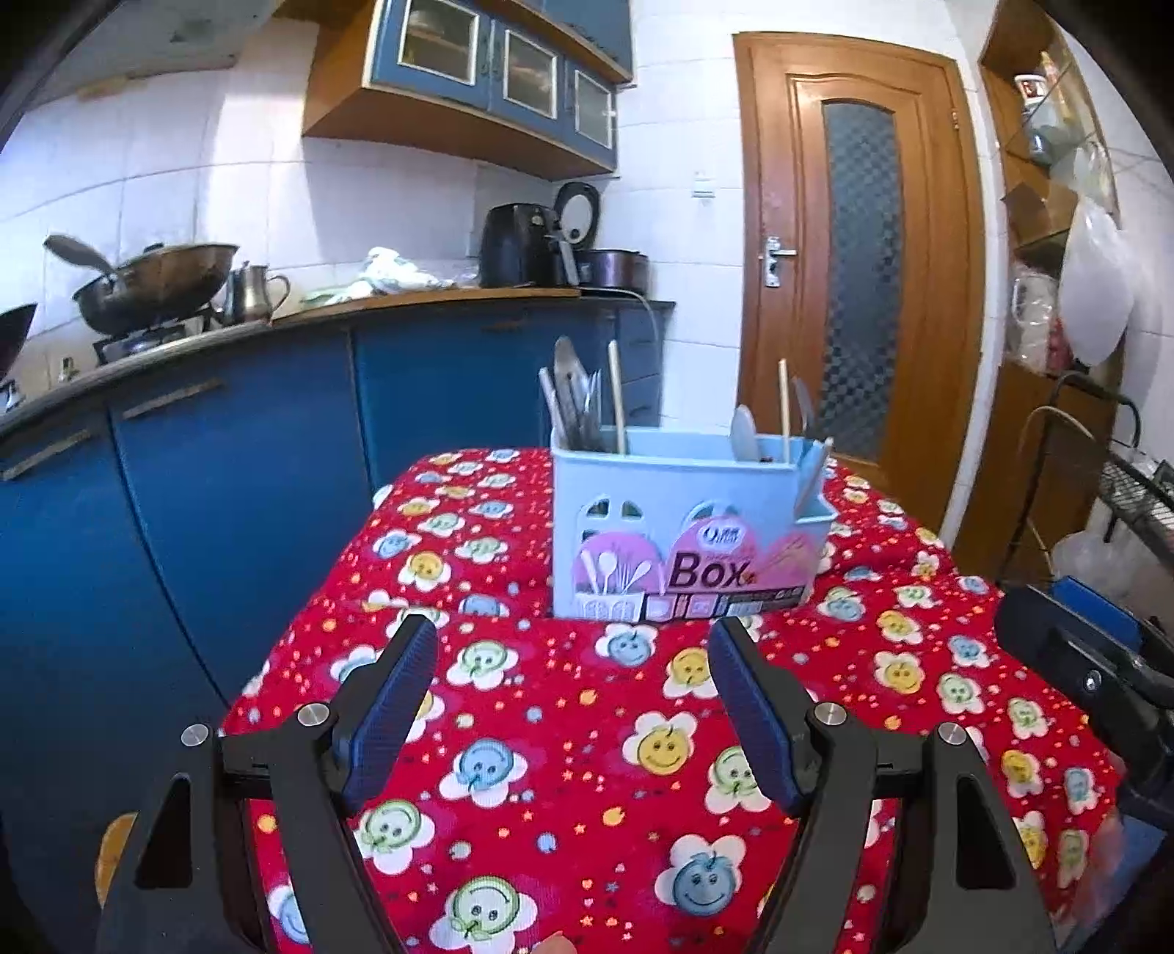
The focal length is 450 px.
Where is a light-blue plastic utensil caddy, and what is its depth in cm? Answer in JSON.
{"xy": [666, 531], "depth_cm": 25.9}
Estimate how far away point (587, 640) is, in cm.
26.7
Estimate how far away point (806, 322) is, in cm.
128.3
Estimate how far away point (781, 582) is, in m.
0.283
